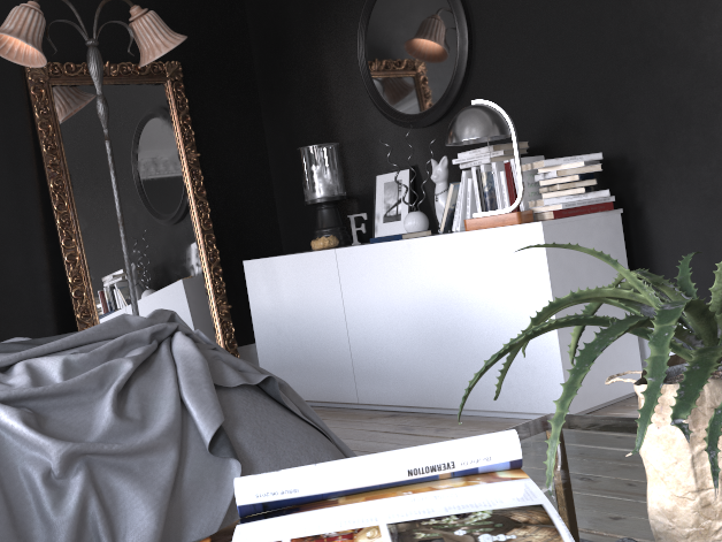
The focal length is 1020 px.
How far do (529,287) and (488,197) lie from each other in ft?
2.20

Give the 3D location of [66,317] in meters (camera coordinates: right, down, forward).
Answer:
(-1.71, 0.27, 6.05)

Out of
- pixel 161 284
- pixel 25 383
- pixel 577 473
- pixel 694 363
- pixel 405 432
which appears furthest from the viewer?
pixel 161 284

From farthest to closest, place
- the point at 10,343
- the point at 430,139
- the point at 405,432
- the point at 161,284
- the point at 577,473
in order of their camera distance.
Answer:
the point at 161,284 > the point at 430,139 > the point at 405,432 > the point at 10,343 > the point at 577,473

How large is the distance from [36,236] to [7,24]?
50.5 inches

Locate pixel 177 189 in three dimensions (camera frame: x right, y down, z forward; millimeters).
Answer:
(-1138, -508, 6440)

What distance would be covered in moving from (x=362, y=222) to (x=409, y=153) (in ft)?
2.07

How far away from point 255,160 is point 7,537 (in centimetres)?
427

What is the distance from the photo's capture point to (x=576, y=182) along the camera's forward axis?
455 cm

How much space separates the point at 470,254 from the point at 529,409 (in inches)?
29.4

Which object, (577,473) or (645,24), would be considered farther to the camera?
(645,24)

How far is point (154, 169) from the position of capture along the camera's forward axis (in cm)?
636

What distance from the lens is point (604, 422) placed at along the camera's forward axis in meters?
1.74

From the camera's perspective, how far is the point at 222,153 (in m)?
6.76

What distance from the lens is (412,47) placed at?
5.68m

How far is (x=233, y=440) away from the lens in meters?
3.38

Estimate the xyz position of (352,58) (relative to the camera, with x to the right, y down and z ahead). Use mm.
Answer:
(-50, -1278, 6141)

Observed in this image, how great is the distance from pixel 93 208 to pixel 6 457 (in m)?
3.21

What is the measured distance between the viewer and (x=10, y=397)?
3.15 metres

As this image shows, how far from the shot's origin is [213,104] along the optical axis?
674 cm

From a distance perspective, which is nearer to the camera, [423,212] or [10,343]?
[10,343]

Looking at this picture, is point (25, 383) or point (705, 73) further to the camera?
point (705, 73)

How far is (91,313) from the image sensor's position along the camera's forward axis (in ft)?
19.6
